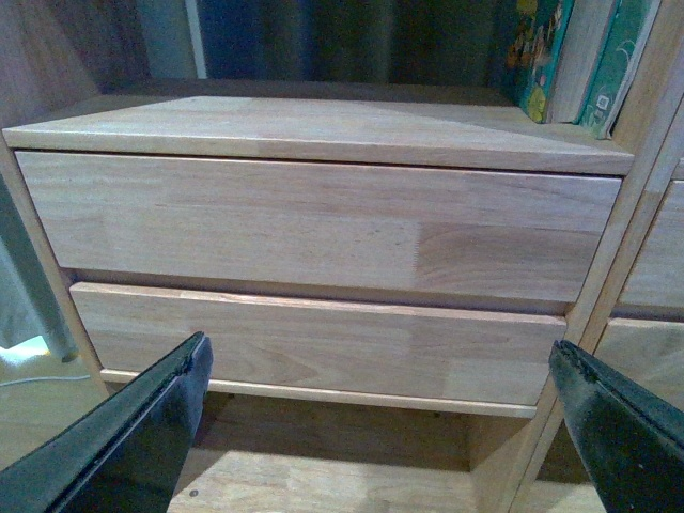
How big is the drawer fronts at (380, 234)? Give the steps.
True size ~ 54.3 cm
Opposite edges: (42, 218), (596, 245)
Size in pixels = sqrt((596 - 42)**2 + (245 - 218)**2) = 555 px
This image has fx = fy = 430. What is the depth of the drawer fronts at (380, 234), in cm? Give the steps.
Depth = focal length * true size / size in pixels = 430 * 54.3 / 555 = 42.1 cm
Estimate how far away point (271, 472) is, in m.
0.78
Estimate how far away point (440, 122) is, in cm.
42.6
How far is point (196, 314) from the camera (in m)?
0.48
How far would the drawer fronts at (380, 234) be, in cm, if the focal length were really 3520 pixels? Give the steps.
Depth = focal length * true size / size in pixels = 3520 * 54.3 / 555 = 344.4 cm
